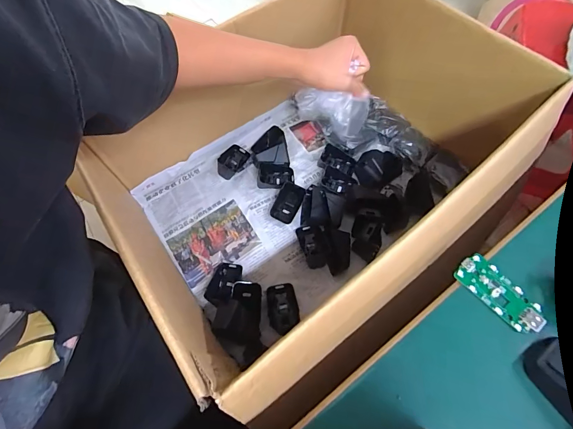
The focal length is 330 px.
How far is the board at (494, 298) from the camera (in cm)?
27.0
